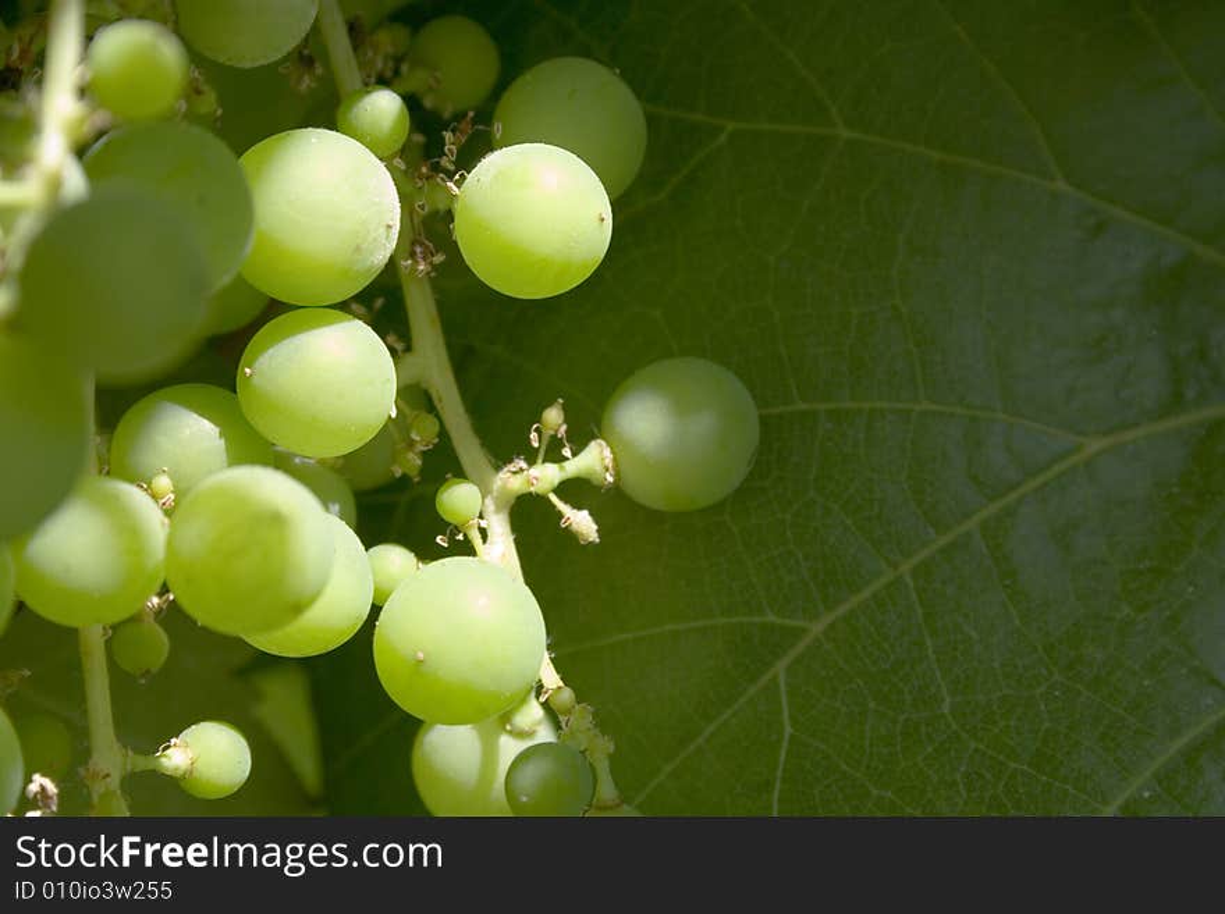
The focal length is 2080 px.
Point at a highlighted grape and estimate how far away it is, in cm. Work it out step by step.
Position in the image: (318, 216)
Endpoints: (315, 128), (320, 303)
Apparent size = √((320 - 315)² + (303 - 128)²) = 175 px
Real size ≈ 1.4 cm
Depth = focal length · real size / apparent size = 2080 · 1.4 / 175 = 16.6 cm
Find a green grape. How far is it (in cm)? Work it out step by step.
Position in the image: (116, 284)
Endpoints: (96, 188), (135, 380)
Apparent size = √((135 - 96)² + (380 - 188)²) = 196 px
Real size ≈ 1.2 cm
Depth = focal length · real size / apparent size = 2080 · 1.2 / 196 = 12.7 cm
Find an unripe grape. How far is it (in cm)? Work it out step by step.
Position in the image: (681, 433)
Endpoints: (624, 490), (738, 379)
Apparent size = √((738 - 624)² + (490 - 379)²) = 159 px
Real size ≈ 1.4 cm
Depth = focal length · real size / apparent size = 2080 · 1.4 / 159 = 18.3 cm
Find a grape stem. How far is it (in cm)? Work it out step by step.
Position in the image: (100, 726)
Endpoints: (89, 625), (110, 813)
Apparent size = √((110 - 89)² + (813 - 625)²) = 189 px
Real size ≈ 1.5 cm
Depth = focal length · real size / apparent size = 2080 · 1.5 / 189 = 16.5 cm
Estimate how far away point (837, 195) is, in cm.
20.8
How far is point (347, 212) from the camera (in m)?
0.162
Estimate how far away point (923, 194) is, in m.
0.205
